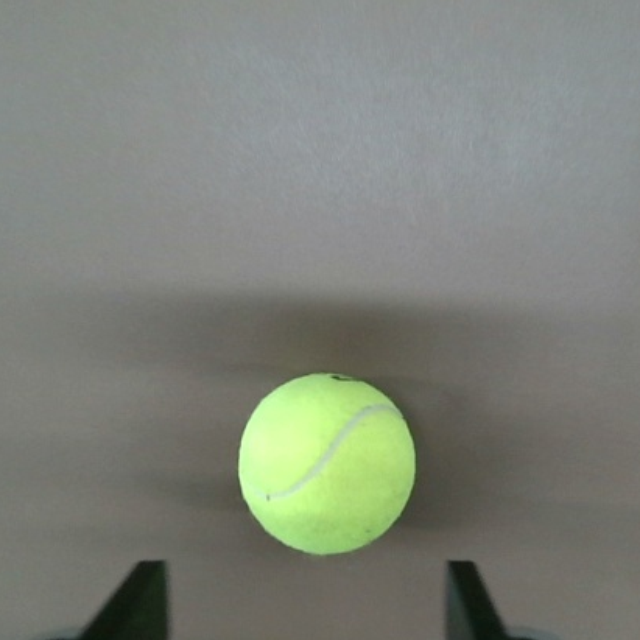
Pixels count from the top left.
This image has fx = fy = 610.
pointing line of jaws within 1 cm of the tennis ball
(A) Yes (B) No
(B) No
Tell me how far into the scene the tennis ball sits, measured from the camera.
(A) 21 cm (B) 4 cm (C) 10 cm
(A) 21 cm
